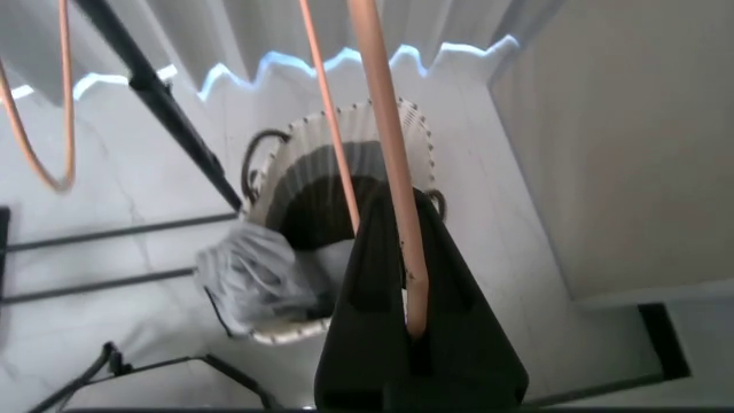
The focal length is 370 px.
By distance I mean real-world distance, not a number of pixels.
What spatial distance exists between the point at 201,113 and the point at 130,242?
0.456 metres

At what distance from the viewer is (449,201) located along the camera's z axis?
1.183 m

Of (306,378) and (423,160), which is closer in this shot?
(423,160)

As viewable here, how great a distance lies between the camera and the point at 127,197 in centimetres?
110.4

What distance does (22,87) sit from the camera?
1146 mm

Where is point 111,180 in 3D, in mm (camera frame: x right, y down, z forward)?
(-765, -81, 1114)

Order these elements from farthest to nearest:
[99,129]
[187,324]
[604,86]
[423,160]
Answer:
[99,129], [187,324], [604,86], [423,160]

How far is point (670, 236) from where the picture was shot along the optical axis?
0.812m

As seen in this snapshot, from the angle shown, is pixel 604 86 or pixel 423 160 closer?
pixel 423 160

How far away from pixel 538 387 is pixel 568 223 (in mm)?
478

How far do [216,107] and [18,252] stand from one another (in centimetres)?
68.9

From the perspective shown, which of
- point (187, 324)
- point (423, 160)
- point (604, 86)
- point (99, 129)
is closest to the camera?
point (423, 160)

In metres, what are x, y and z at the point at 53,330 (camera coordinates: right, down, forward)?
(-0.830, 0.330, 0.977)

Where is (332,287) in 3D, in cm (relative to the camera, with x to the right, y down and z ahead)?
(-8.7, 21.6, 100.1)

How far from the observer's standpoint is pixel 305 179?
95.0 cm

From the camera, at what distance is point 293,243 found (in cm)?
106.5

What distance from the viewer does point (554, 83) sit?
105.8cm

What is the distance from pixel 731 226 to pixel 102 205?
1.532m

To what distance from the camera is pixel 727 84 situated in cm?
67.2

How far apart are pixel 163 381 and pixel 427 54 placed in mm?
1201

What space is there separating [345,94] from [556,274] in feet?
2.944

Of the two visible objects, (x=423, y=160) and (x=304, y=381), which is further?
(x=304, y=381)

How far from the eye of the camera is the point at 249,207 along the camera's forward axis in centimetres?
66.6
